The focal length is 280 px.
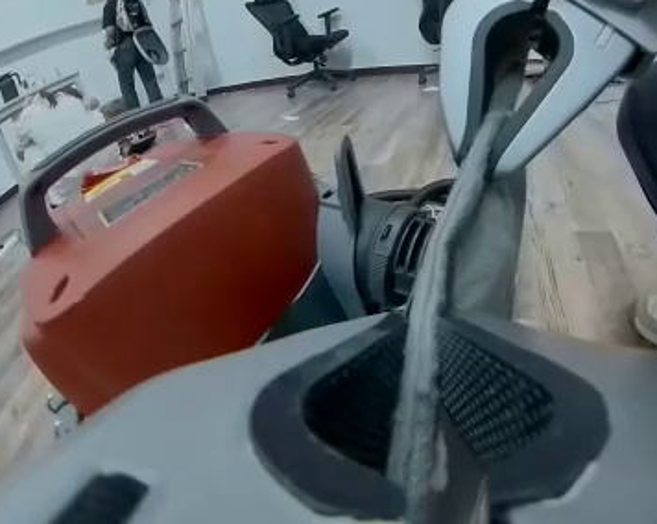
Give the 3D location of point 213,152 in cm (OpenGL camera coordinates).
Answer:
(-7.4, 6.3, -16.5)

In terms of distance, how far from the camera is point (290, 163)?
0.144 metres

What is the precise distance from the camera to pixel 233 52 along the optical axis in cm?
291.2

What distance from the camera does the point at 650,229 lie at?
0.419 m

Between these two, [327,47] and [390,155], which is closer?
[390,155]

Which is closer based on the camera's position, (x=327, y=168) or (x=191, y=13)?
(x=327, y=168)

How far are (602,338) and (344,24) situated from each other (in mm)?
3015

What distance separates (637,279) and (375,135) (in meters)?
1.166

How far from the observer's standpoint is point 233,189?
0.122 metres

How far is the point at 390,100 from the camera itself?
1.598m

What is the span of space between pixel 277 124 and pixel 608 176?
1.791m

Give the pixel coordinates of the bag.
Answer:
(456, 268)

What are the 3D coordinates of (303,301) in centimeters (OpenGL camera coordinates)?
(-1.3, -2.1, -15.3)

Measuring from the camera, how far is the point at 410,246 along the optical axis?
0.141 metres

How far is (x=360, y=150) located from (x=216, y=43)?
129.88 inches

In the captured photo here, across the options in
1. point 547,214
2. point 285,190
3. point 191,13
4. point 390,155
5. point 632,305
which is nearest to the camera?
point 285,190

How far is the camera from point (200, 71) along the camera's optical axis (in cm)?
313.9

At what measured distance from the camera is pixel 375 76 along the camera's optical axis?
7.430 ft
